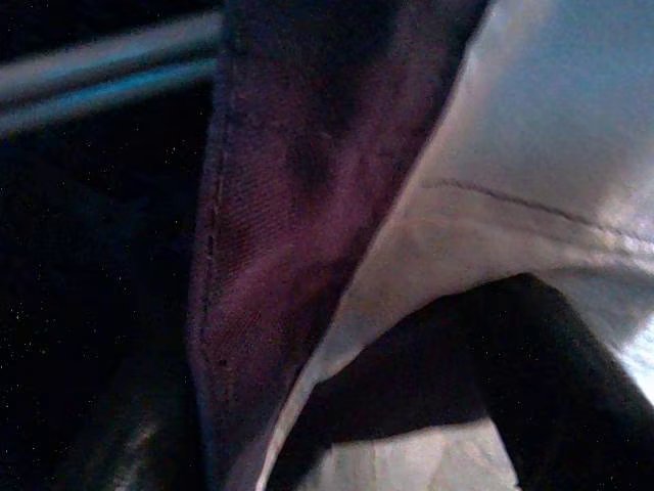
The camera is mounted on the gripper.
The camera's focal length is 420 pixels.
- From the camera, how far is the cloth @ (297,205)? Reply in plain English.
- The cloth @ (297,205) sits 2.4 inches from the camera.
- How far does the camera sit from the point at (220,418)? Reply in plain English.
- The estimated depth of the point at (220,418) from the camera is 2.5 inches.
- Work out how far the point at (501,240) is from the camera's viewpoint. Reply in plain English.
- From the viewpoint of this photo, the point at (501,240) is 3.0 inches away.
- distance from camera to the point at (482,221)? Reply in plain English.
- In this image, the depth of the point at (482,221) is roughly 3.0 inches.
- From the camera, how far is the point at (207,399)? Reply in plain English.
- In this image, the depth of the point at (207,399) is roughly 2.4 inches.
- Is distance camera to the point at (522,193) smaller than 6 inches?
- Yes.
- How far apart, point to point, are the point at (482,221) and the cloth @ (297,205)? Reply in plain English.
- The distance separating the point at (482,221) and the cloth @ (297,205) is roughly 1.4 inches.
